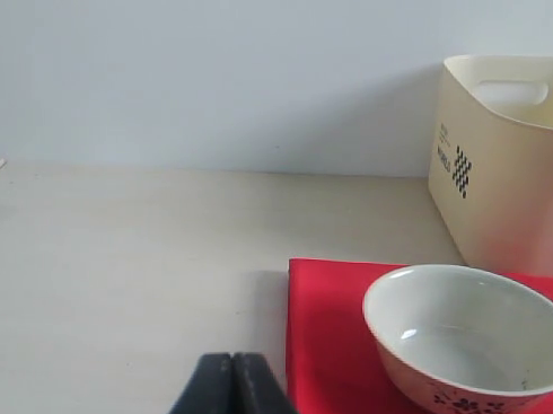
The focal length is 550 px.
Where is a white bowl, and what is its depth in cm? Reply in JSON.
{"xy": [471, 337], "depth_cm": 30.3}
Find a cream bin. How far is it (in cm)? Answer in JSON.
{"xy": [523, 170], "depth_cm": 33.4}
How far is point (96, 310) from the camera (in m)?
0.357
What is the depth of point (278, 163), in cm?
52.1
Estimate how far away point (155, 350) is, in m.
0.322
